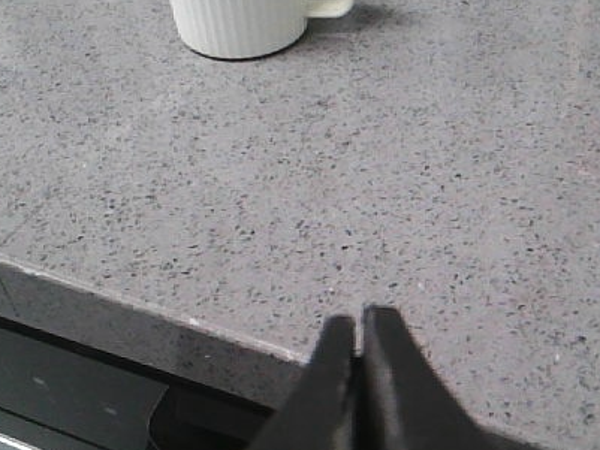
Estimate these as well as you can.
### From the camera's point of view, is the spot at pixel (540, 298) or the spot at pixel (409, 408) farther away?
the spot at pixel (540, 298)

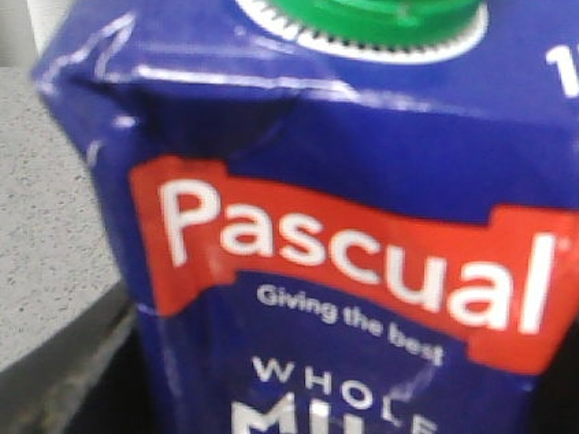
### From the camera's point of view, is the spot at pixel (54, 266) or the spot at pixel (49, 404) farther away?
the spot at pixel (54, 266)

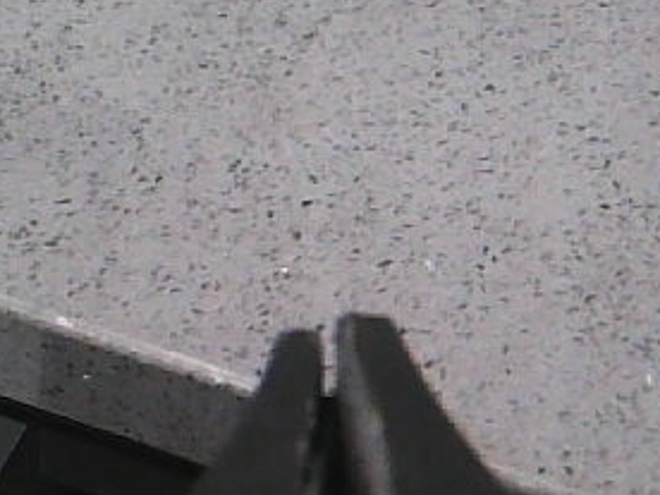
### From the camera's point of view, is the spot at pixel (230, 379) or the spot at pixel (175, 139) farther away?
the spot at pixel (175, 139)

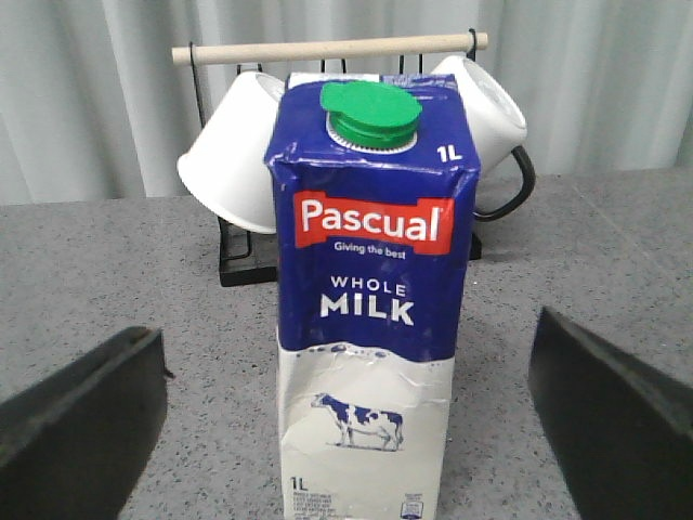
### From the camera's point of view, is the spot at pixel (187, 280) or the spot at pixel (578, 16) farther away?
the spot at pixel (578, 16)

